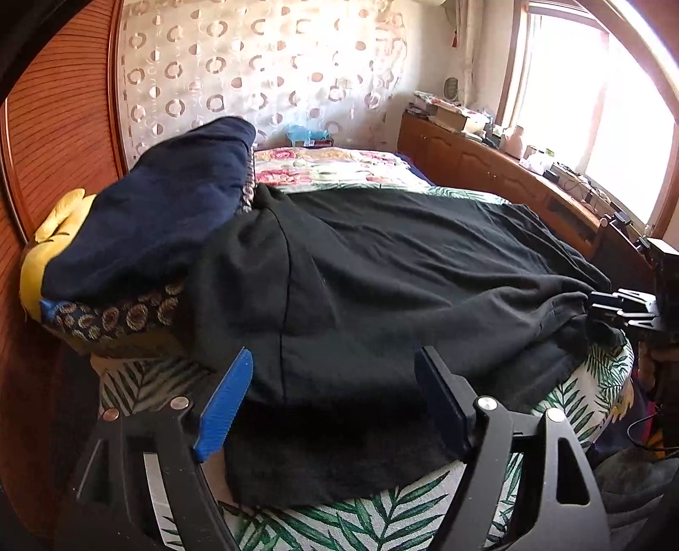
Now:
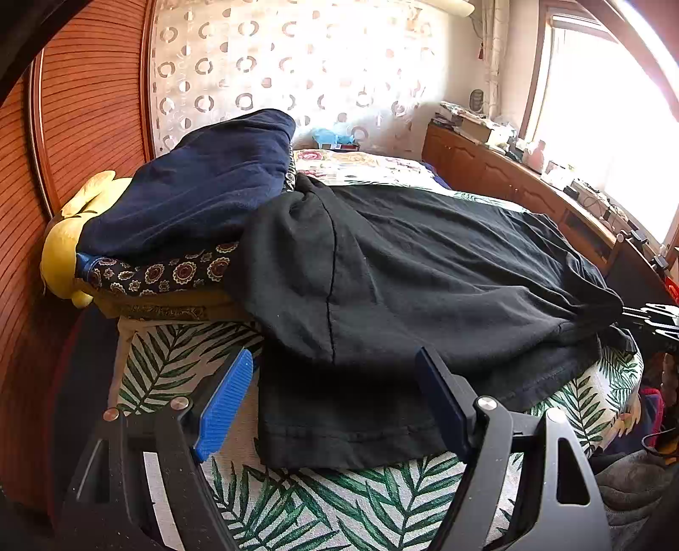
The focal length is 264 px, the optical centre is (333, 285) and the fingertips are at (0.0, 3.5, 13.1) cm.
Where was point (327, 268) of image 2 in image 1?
[280, 298]
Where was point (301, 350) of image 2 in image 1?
[250, 395]
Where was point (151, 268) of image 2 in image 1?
[107, 313]
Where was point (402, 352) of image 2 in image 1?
[361, 382]
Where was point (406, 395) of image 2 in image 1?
[373, 427]
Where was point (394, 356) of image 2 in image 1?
[353, 387]
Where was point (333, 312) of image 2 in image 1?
[286, 346]
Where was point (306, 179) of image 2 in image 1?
[266, 191]
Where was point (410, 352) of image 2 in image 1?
[371, 380]
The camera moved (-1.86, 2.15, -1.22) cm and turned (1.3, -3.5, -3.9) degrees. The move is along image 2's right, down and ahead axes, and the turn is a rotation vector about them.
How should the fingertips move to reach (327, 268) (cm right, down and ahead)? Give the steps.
Same point in image 1: (280, 298)
Lens distortion: small
With the camera's turn undone = (280, 298) rotated by (-1.3, 3.5, 3.9) degrees = (296, 301)
Parallax in y = 301 - 268 = 33 px
Pixels from centre = 301 - 285 = 16 px
Depth = (focal length * move down - pixels from centre * move ahead) / parallax = (264 * 2.15 - 16 * (-1.22)) / 33 = (567.6 - (-19.52)) / 33 = 587.12 / 33 = 17.8 cm
Right of the camera = (x - centre x) * depth / focal length = (327 - 333) * 17.8 / 264 = -0.4 cm
Down from the camera = (y - centre y) * depth / focal length = (268 - 285) * 17.8 / 264 = -1.1 cm
Offset = (right, down, depth) - fingertips = (-0.4, -1.1, 17.8) - (0.0, 3.5, 13.1) = (-0.4, -4.6, 4.7) cm
Is that point where the fingertips would close? no
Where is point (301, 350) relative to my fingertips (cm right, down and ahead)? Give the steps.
Same point in image 1: (250, 395)
Lens distortion: too large to triangulate
Depth by eye ~ 13.1 cm
Right of the camera = (x - centre x) * depth / focal length = (301 - 333) * 13.1 / 264 = -1.6 cm
Down from the camera = (y - centre y) * depth / focal length = (350 - 285) * 13.1 / 264 = 3.2 cm
Offset = (right, down, depth) - fingertips = (-1.6, 3.2, 13.1) - (0.0, 3.5, 13.1) = (-1.6, -0.3, 0.0) cm
Is that point where the fingertips would close? yes
